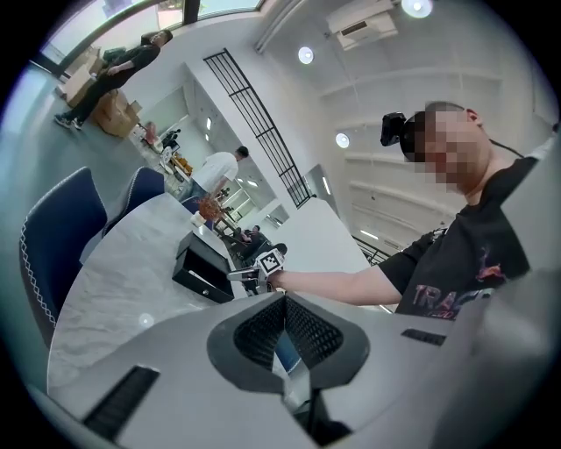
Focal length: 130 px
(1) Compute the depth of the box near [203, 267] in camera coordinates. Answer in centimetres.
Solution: 49 cm.
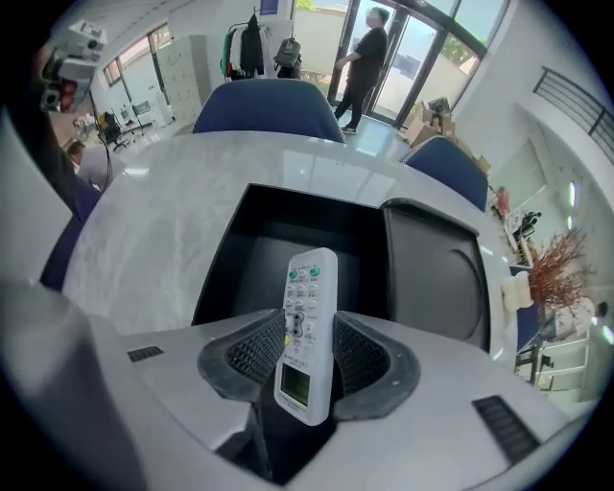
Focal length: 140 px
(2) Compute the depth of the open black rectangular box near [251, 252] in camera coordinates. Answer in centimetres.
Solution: 14 cm.
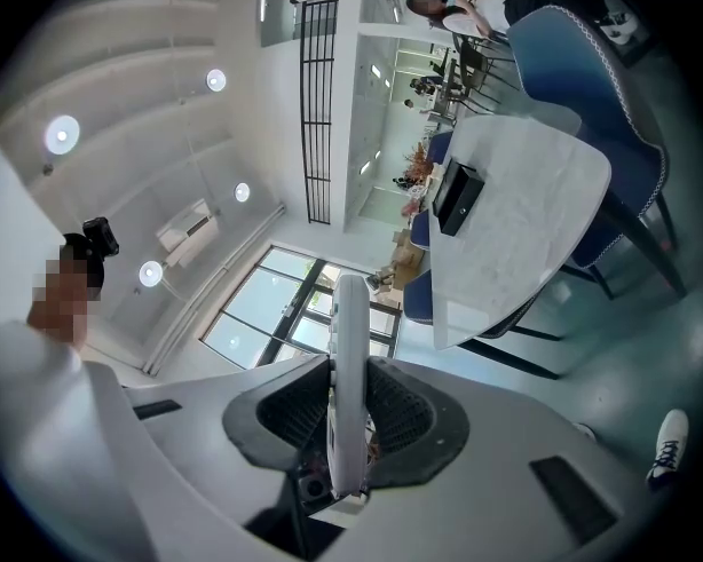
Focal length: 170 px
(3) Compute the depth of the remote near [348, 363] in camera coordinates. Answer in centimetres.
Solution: 10 cm.
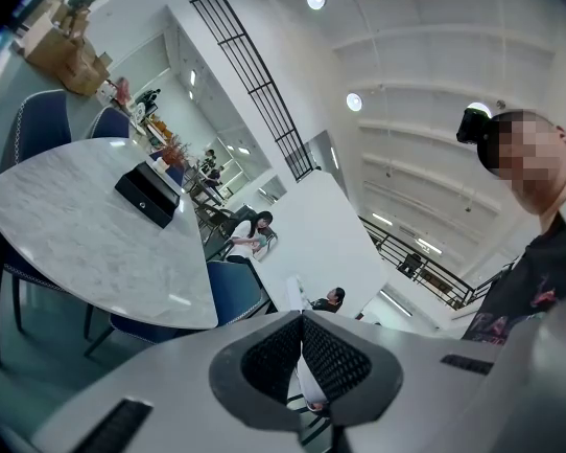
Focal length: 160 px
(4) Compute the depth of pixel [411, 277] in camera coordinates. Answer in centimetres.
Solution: 320 cm.
